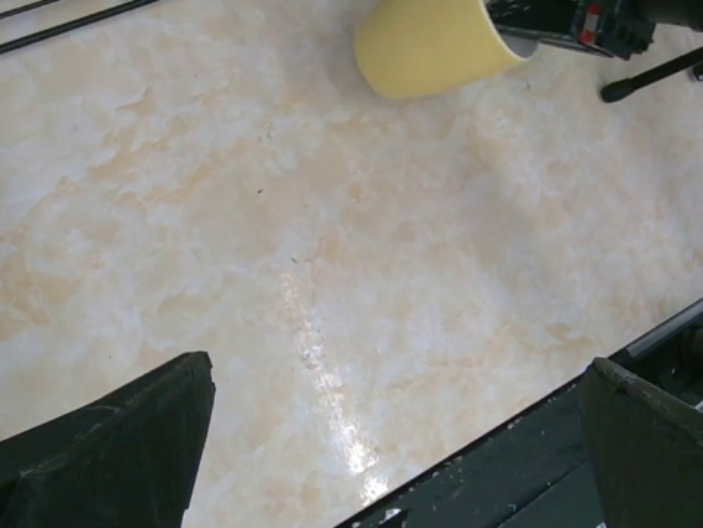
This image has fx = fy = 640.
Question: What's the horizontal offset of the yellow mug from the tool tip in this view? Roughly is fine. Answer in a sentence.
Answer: That's 2 centimeters to the right.

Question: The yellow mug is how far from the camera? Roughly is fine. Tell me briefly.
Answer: Roughly 38 centimeters.

